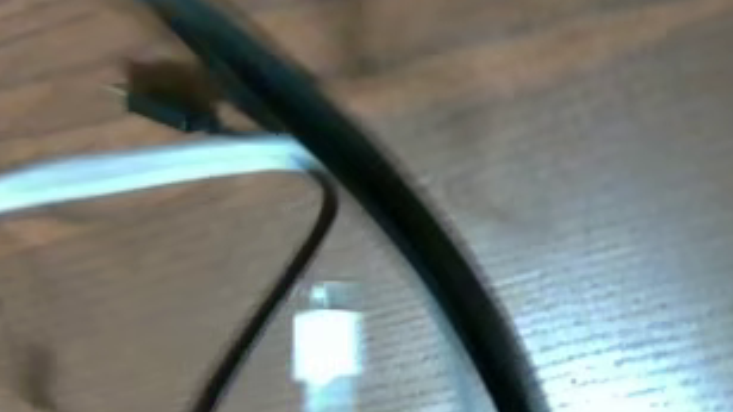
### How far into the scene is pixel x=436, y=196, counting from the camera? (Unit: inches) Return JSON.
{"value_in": 10.0}

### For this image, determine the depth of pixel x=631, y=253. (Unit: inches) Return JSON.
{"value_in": 9.2}

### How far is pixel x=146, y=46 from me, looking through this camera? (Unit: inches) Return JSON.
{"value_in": 11.2}

